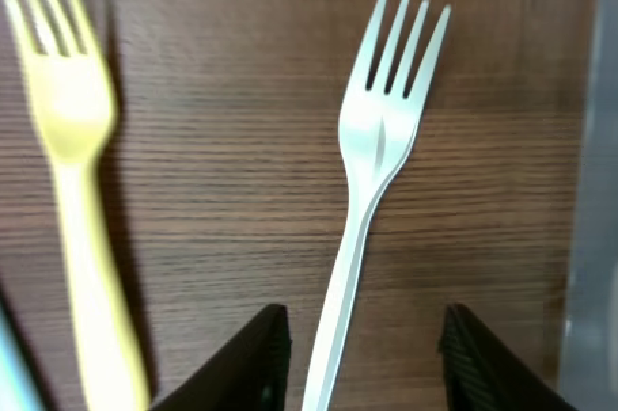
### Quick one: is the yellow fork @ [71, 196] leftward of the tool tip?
yes

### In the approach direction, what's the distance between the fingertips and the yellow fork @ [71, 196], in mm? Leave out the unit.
53

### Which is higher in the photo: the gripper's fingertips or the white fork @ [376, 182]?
the white fork @ [376, 182]

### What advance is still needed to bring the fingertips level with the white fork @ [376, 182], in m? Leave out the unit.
0.066

